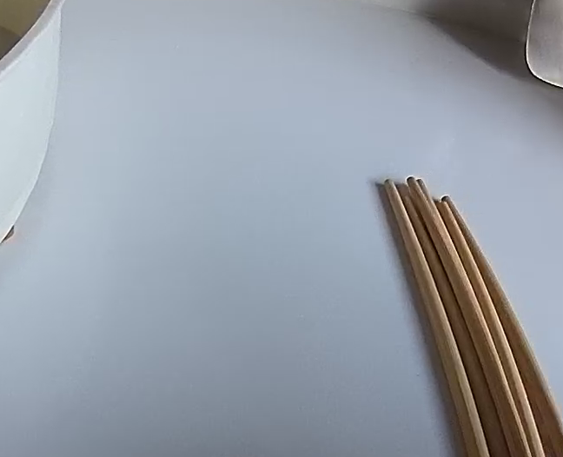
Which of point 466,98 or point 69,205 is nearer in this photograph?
point 69,205

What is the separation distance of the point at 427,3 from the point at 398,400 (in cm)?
33.5

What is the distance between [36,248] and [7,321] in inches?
1.30

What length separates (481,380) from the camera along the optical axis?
0.176 metres

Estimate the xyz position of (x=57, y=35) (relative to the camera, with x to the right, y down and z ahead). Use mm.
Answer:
(-73, -70, 164)

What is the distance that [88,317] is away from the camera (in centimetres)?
16.9

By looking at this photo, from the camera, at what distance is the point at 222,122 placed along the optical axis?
25.1 centimetres

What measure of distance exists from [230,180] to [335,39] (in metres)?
0.160

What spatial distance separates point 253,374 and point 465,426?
2.94 inches

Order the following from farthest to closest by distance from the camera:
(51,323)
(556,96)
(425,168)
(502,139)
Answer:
1. (556,96)
2. (502,139)
3. (425,168)
4. (51,323)

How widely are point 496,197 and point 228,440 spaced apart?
0.592 ft

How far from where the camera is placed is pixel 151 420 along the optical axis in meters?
0.149

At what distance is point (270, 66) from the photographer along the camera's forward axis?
29.4cm

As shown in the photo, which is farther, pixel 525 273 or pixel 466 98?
pixel 466 98

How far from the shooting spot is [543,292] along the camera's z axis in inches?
8.56

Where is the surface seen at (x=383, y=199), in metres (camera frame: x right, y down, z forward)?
(0.045, -0.014, 0.234)

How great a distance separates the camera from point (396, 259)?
0.693 ft

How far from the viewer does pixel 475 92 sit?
32.3 centimetres

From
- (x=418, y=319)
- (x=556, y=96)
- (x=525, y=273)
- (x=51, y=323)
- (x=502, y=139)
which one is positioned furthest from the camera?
(x=556, y=96)

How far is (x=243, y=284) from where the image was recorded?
0.189 metres

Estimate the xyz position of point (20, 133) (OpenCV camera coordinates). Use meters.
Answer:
(-0.080, -0.033, 0.152)

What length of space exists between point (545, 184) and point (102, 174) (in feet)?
0.750

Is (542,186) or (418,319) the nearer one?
(418,319)
